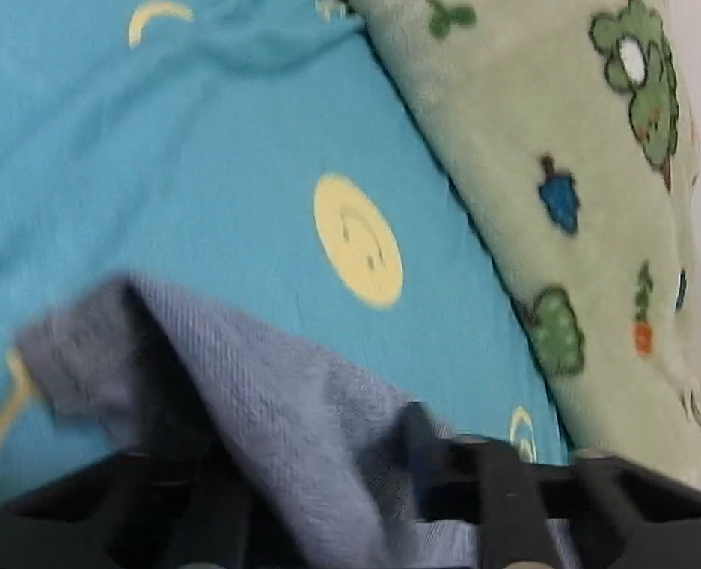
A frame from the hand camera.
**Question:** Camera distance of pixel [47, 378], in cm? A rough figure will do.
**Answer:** 11

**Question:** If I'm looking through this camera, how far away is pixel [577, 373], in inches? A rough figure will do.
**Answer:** 15

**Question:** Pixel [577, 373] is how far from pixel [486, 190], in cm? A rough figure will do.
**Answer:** 15

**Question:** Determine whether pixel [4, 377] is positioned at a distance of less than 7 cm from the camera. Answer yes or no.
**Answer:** No

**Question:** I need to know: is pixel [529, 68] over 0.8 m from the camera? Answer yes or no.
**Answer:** No

